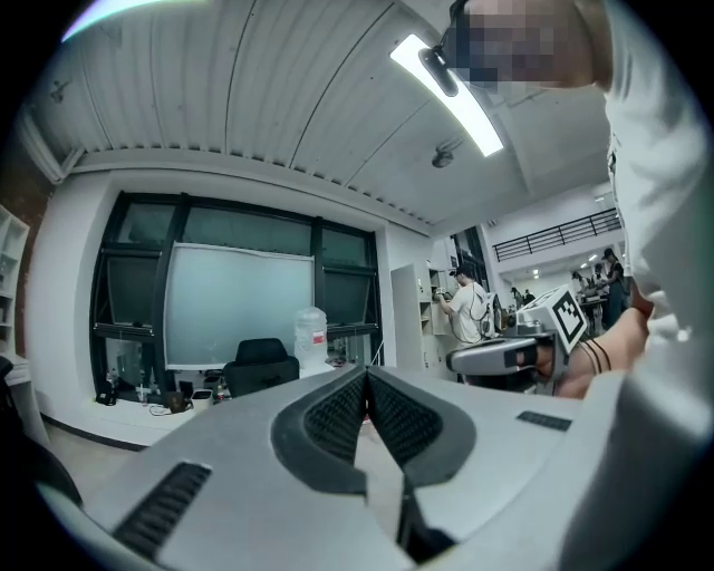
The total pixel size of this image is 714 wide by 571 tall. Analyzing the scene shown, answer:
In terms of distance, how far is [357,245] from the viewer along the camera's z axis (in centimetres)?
265.6

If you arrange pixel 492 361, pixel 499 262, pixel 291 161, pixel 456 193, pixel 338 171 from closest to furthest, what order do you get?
pixel 492 361, pixel 291 161, pixel 338 171, pixel 456 193, pixel 499 262

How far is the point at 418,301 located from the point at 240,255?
2094 millimetres

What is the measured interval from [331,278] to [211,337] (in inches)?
60.58

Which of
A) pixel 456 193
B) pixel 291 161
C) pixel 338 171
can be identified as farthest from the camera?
pixel 456 193

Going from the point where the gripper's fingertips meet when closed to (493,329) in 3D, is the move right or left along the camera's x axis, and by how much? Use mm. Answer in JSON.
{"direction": "right", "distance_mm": 1258}

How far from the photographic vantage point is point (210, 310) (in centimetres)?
136.0

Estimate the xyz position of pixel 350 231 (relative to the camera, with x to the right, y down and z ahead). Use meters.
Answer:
(-0.152, -0.833, 2.545)

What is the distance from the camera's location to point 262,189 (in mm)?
1535

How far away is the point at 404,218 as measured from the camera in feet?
8.84

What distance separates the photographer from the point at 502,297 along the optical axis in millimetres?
5887

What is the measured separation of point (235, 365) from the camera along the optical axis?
0.91 meters

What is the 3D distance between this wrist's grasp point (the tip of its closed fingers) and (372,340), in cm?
251.0

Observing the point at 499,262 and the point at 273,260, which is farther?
the point at 499,262

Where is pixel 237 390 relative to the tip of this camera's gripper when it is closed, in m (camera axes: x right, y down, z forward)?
(-0.795, 0.623, 0.718)

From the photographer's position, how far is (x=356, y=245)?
2648mm

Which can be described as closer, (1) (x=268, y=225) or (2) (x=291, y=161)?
(2) (x=291, y=161)

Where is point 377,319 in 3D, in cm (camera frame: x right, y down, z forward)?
(24.9, 50.9, 244.1)

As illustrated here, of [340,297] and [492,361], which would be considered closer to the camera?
[492,361]

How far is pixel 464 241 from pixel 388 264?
15.062ft

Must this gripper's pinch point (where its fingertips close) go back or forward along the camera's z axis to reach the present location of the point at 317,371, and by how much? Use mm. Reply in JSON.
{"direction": "forward", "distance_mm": 1117}

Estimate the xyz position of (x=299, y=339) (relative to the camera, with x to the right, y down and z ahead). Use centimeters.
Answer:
(-48.6, 43.6, 126.6)

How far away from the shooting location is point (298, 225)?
7.103ft

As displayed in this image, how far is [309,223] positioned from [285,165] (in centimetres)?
82.0

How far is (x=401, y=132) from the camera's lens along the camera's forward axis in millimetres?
1275

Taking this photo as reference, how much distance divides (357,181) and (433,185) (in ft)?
3.41

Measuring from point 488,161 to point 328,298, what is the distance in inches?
105.03
